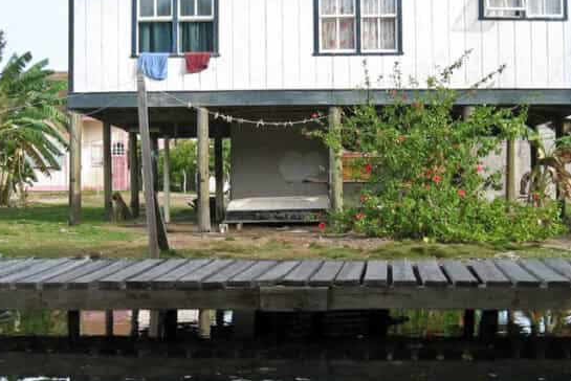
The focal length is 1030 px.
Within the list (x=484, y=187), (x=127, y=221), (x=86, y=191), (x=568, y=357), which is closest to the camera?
(x=568, y=357)

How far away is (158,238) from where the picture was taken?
1513cm

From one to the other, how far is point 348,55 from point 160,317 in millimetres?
10190

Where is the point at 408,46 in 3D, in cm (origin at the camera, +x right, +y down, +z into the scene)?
(236, -278, 2006)

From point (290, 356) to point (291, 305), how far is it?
0.44m

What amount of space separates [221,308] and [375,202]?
9252 mm

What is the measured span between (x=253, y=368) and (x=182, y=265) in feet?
8.10

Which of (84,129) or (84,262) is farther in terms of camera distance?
(84,129)

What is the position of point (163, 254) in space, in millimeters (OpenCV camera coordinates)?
(-1767, 937, 14968)

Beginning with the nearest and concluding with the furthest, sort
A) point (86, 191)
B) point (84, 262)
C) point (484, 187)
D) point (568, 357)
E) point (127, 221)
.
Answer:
point (568, 357)
point (84, 262)
point (484, 187)
point (127, 221)
point (86, 191)

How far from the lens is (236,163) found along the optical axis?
23516 mm

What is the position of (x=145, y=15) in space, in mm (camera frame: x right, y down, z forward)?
(-2740, -3420, 20263)

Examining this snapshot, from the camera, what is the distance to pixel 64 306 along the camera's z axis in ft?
29.7

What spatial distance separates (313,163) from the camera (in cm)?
2356

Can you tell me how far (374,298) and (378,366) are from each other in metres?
0.82

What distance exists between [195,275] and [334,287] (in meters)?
1.38

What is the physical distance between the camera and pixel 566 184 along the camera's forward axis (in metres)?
21.1

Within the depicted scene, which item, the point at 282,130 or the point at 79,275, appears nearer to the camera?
the point at 79,275

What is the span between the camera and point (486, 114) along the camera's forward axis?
18566mm

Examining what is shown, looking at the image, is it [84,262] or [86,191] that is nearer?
[84,262]

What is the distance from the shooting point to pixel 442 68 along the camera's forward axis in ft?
65.6

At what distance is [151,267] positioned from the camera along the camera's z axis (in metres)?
10.3

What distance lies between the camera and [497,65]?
65.4 ft
